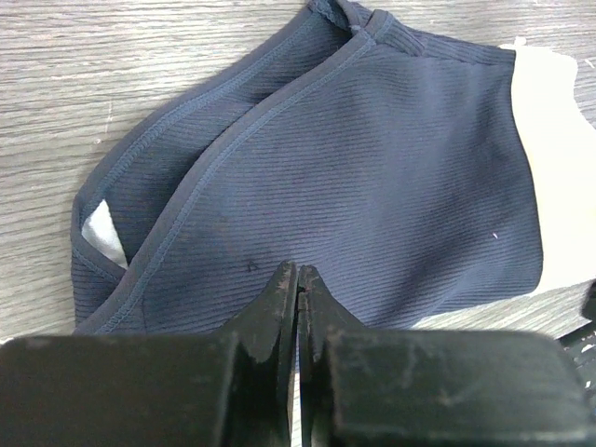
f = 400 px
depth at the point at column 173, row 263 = 0.140 metres.
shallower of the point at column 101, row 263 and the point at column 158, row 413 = The point at column 158, row 413.
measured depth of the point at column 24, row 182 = 0.139 metres.
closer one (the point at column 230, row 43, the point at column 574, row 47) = The point at column 230, row 43.
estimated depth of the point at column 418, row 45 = 0.182 metres.
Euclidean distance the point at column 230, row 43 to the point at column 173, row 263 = 0.090 metres.
